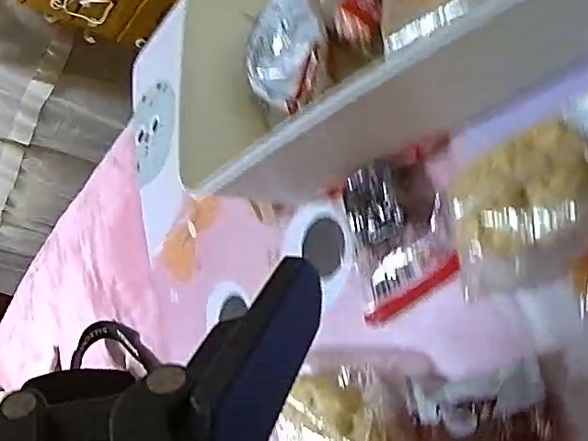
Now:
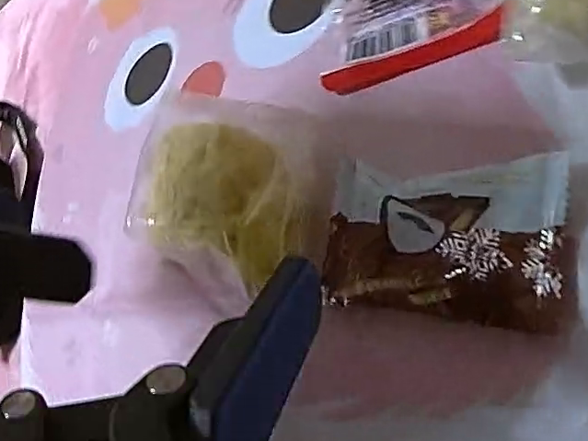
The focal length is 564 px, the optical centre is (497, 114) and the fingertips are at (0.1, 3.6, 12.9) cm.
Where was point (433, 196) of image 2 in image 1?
[463, 402]
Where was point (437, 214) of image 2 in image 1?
[470, 410]
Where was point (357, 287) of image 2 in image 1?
out of view
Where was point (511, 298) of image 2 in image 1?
out of view
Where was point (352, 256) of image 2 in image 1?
[432, 439]
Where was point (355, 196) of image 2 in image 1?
[419, 406]
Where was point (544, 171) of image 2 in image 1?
[523, 371]
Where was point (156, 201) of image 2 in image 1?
[295, 431]
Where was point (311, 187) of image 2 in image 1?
[389, 405]
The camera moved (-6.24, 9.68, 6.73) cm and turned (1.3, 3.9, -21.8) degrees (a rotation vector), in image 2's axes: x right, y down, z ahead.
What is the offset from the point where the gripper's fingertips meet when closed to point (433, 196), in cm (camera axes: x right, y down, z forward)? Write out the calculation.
Match in image 1: (463, 402)
Lens distortion: too large to triangulate
Depth ≈ 16.8 cm
Right of the camera = (x − centre x) × depth ÷ focal length = (433 − 497) × 16.8 ÷ 564 = -1.9 cm
Down from the camera = (y − centre y) × depth ÷ focal length = (196 − 114) × 16.8 ÷ 564 = 2.4 cm
From the fingertips = (right, down, depth) − fingertips = (-1.9, 2.4, 16.8) − (0.1, 3.6, 12.9) = (-2.0, -1.2, 3.9) cm
Is that point where the fingertips would close? no
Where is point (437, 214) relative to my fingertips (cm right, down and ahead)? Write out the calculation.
Match in image 1: (470, 410)
Lens distortion: too large to triangulate
Depth ≈ 16.4 cm
Right of the camera = (x − centre x) × depth ÷ focal length = (437 − 497) × 16.4 ÷ 564 = -1.7 cm
Down from the camera = (y − centre y) × depth ÷ focal length = (214 − 114) × 16.4 ÷ 564 = 2.9 cm
From the fingertips = (right, down, depth) − fingertips = (-1.7, 2.9, 16.4) − (0.1, 3.6, 12.9) = (-1.8, -0.7, 3.5) cm
Is that point where the fingertips would close? no
